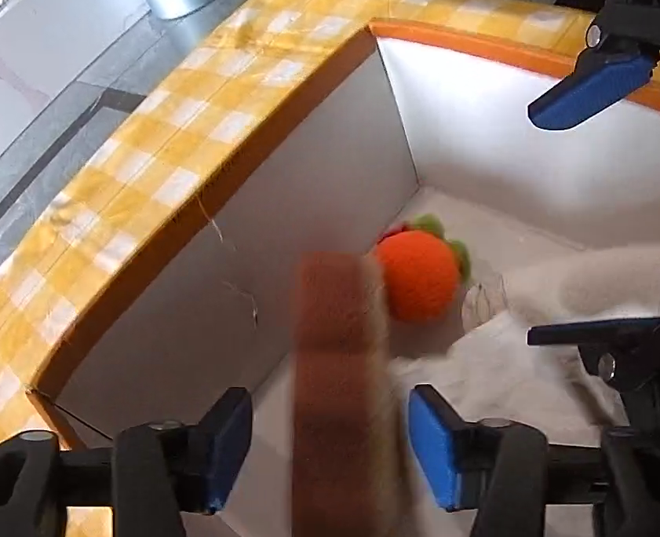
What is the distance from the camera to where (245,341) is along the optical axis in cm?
25.6

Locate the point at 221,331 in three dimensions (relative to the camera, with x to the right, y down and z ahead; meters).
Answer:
(-0.046, 0.027, 0.244)

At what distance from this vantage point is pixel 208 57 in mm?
469

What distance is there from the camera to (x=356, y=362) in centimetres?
19.0

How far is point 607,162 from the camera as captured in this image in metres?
0.216

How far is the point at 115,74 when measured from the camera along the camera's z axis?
1.413m

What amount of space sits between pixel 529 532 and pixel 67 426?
16.9 cm

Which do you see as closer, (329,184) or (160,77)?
(329,184)

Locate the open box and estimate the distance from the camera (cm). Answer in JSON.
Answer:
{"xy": [202, 239], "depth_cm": 22.1}

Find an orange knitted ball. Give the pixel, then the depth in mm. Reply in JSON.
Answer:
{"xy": [417, 279], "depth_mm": 245}

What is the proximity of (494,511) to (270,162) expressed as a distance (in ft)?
0.604

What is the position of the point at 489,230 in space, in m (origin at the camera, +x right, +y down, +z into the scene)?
(0.079, -0.019, 0.283)

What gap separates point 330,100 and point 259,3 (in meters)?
0.315

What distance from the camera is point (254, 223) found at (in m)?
0.238

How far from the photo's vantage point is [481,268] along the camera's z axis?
272mm

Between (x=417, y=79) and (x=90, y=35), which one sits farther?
(x=90, y=35)

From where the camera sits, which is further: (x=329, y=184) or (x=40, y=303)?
(x=40, y=303)

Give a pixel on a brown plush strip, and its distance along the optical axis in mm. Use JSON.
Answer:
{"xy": [339, 404], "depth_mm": 180}

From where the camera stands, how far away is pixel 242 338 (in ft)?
0.836

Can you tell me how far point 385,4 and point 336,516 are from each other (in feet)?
1.320
